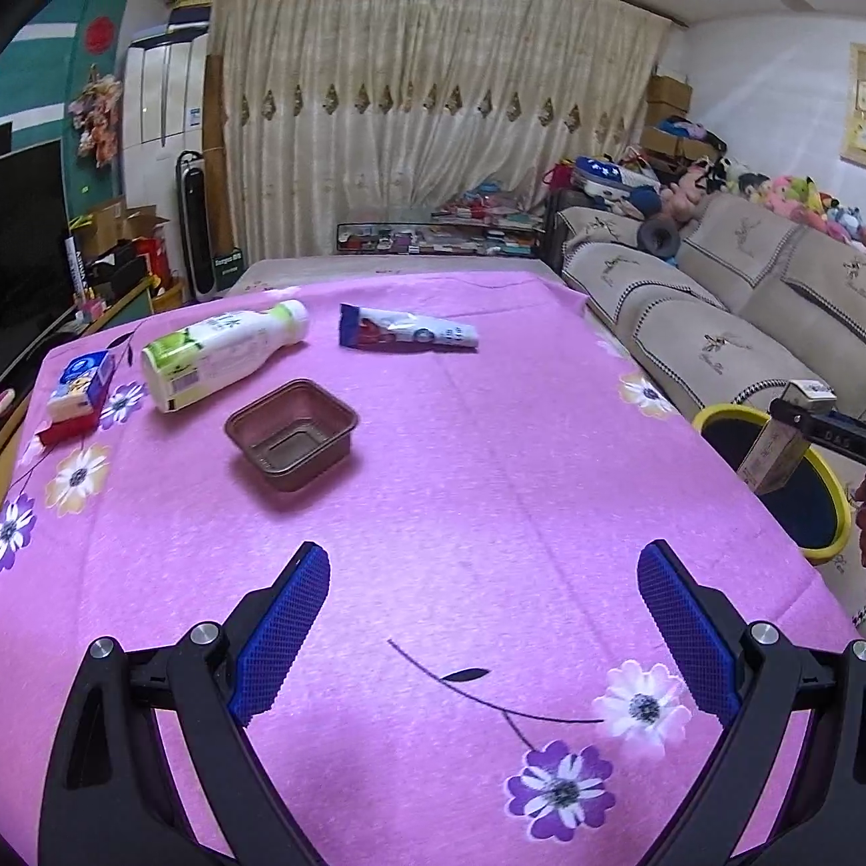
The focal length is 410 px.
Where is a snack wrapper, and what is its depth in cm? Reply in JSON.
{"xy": [410, 330], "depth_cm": 33.6}
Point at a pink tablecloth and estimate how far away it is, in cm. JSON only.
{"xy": [482, 466], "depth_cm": 25.4}
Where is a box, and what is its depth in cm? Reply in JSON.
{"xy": [776, 453], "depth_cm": 28.5}
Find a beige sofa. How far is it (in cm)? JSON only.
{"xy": [749, 293], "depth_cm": 143.6}
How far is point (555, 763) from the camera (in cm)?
12.8
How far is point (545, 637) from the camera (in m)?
0.17
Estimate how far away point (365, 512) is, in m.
0.22
